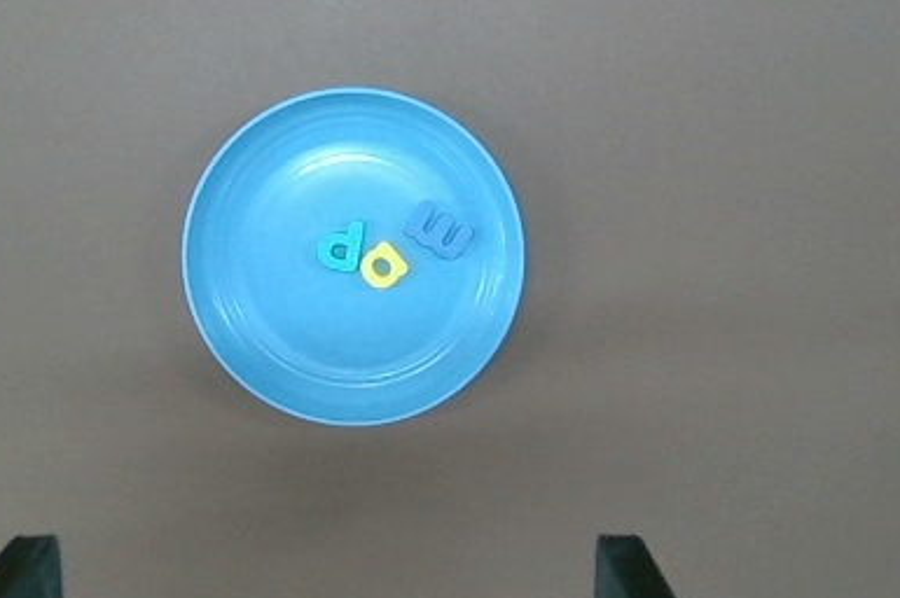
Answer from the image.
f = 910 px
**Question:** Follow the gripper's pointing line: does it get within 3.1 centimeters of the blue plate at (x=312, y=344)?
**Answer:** No.

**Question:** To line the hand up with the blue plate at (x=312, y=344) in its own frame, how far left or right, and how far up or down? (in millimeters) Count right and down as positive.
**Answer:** [-36, 50]

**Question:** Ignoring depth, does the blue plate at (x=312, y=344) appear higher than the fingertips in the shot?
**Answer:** Yes.

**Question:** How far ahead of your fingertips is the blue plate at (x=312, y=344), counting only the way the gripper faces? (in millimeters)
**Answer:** 380

